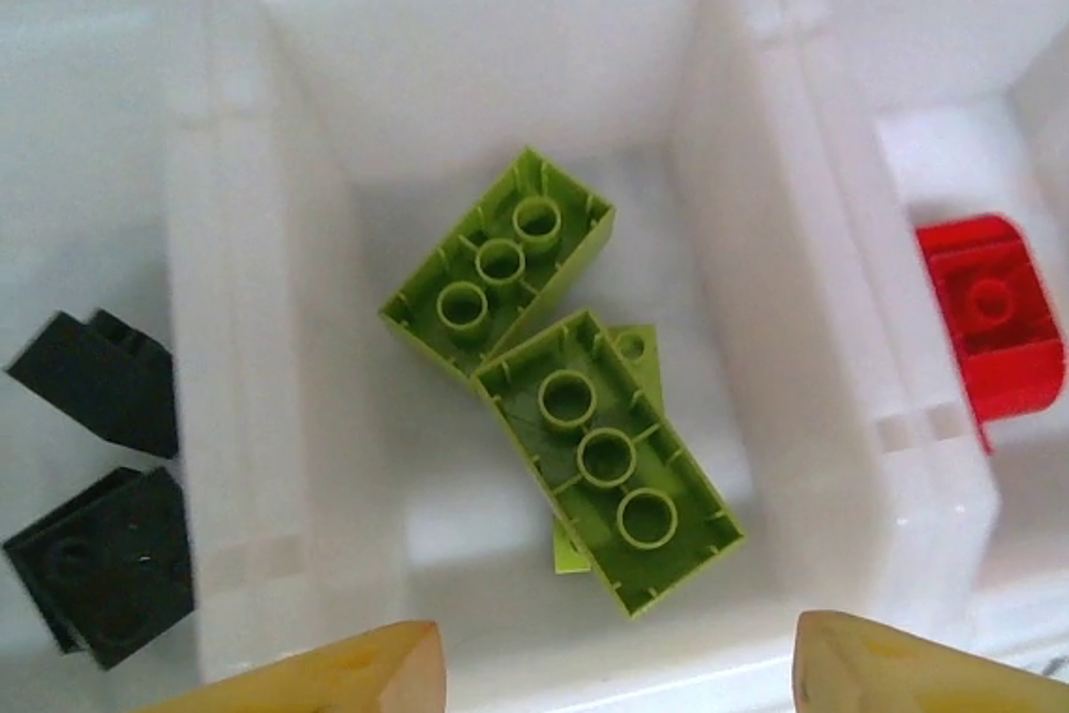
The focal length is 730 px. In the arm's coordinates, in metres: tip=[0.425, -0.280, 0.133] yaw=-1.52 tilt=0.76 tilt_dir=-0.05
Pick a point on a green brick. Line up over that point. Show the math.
Green brick: at (497, 273)
Going straight down, the gripper lands at: (583, 635)
Offset right in the picture ≈ -0.024 m
Offset up in the picture ≈ 0.096 m
Picture right, in the arm's axes = (cos(yaw), sin(yaw)) = (cos(-1.52), sin(-1.52)) = (0.051, -0.999)
Picture up, in the arm's axes = (-sin(yaw), cos(yaw)) = (0.999, 0.051)
Move = offset right × picture right + offset up × picture up = -0.024 × (0.051, -0.999) + 0.096 × (0.999, 0.051) = (0.095, 0.029) m
Goal = tip + move = (0.425, -0.280) + (0.095, 0.029) = (0.520, -0.251) m
Distance to move = √(0.095² + 0.029²) = 0.099 m
Already lined up (within 0.02 m)? 0.099 ≥ 0.02, so no
